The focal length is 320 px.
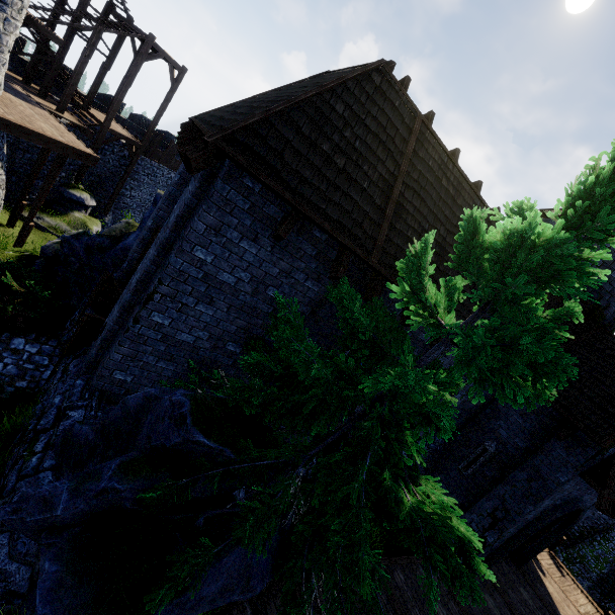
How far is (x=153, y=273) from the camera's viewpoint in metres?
6.17

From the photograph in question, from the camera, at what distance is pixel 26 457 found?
5263 mm

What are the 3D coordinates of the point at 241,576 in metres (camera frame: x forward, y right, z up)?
(4.06, -0.83, -3.36)

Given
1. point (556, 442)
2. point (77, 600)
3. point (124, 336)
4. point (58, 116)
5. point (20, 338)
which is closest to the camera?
point (77, 600)

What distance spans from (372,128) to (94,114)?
2281 centimetres

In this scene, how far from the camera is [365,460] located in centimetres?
414

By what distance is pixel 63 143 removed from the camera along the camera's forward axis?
1448 centimetres

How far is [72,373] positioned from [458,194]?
32.4ft

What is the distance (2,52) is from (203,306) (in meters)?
16.1

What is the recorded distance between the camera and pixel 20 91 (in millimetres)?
16820

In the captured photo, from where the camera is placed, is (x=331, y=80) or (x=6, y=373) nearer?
(x=331, y=80)

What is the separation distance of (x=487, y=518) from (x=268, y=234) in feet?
37.7

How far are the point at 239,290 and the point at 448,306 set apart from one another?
3.74 metres

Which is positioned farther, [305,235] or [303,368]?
[305,235]

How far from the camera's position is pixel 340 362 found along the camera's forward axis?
473 cm

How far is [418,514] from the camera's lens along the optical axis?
372 cm

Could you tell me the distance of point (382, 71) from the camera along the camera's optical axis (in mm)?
6468

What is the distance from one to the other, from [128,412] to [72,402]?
2396 millimetres

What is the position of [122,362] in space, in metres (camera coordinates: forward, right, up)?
(6.26, -3.54, -1.06)

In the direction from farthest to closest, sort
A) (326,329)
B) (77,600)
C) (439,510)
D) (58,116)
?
(58,116) > (326,329) > (439,510) > (77,600)

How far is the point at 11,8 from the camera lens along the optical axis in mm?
12590

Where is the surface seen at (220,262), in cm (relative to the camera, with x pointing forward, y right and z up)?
(587, -158, 81)
